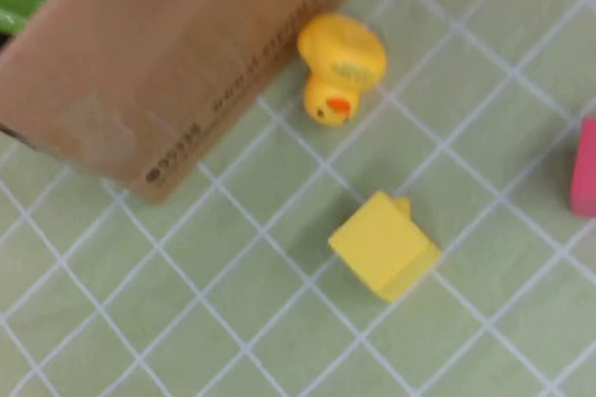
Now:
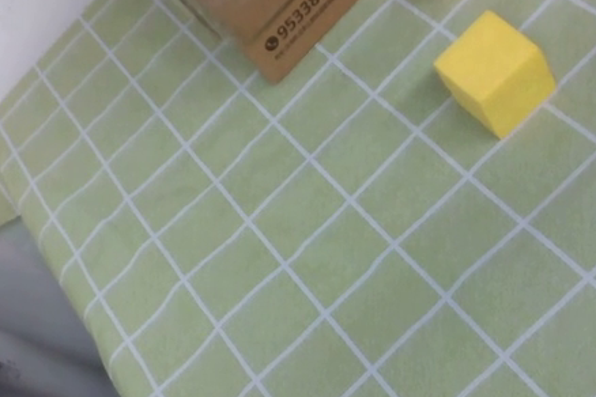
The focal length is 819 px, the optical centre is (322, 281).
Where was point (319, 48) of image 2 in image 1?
[201, 167]
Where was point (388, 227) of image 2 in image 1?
[285, 384]
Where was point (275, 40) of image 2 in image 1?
[156, 171]
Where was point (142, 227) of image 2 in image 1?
[21, 355]
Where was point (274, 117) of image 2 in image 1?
[158, 242]
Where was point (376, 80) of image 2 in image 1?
[264, 216]
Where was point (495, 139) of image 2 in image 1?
[387, 303]
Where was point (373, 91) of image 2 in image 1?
[262, 228]
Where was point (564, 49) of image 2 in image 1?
[448, 213]
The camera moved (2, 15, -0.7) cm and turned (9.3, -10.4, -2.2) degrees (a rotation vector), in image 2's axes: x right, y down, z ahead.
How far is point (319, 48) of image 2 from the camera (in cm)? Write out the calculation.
Match in image 1: (201, 167)
Lens distortion: small
Corrected for the turn = (201, 167) rotated by (-9.3, 10.4, 2.2) degrees = (353, 300)
Parallax in y = 300 - 48 = 252 px
Pixels from centre = 300 - 281 = 19 px
Depth = (focal length * move down - pixels from centre * move ahead) / parallax = (819 * 15 - 19 * (-0.7)) / 252 = (12285 - (-13.3)) / 252 = 12298.3 / 252 = 48.8 cm
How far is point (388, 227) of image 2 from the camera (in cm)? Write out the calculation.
Match in image 1: (285, 384)
Lens distortion: small
Corrected for the turn = (285, 384) rotated by (-9.3, 10.4, 2.2) degrees = (429, 526)
Parallax in y = 526 - 227 = 299 px
Pixels from centre = 526 - 281 = 245 px
Depth = (focal length * move down - pixels from centre * move ahead) / parallax = (819 * 15 - 245 * (-0.7)) / 299 = (12285 - (-171.5)) / 299 = 12456.5 / 299 = 41.7 cm
